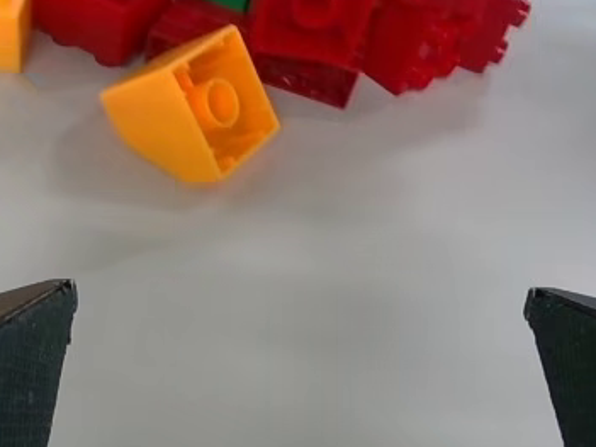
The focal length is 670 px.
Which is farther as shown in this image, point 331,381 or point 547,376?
point 331,381

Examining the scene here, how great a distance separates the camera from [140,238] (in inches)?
6.36

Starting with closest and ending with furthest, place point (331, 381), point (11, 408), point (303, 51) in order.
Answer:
point (11, 408) → point (331, 381) → point (303, 51)

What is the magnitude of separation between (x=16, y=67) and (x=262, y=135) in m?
0.076

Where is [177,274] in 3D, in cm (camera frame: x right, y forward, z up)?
(-2.9, 15.7, -1.2)

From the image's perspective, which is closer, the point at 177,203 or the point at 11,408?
the point at 11,408

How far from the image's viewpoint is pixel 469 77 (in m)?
0.249

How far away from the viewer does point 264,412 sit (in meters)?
0.137

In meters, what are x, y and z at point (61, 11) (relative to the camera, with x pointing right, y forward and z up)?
(-0.068, 0.193, 0.061)

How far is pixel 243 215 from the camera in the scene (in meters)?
0.176

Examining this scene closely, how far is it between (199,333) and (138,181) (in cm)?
5.0

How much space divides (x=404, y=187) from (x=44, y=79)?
0.110 metres

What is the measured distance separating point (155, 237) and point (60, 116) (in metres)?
0.051

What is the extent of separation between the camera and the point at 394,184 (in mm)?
200

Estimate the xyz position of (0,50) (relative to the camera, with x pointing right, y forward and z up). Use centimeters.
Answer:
(-8.4, 18.7, 4.9)

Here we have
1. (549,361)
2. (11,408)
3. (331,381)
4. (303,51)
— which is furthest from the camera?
(303,51)

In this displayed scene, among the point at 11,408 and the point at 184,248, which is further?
the point at 184,248

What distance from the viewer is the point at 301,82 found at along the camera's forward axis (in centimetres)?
21.5

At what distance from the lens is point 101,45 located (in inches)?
7.71

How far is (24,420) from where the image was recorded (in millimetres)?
76

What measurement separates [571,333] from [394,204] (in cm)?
10.4

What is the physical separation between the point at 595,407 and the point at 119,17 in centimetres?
15.7

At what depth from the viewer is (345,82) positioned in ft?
0.707
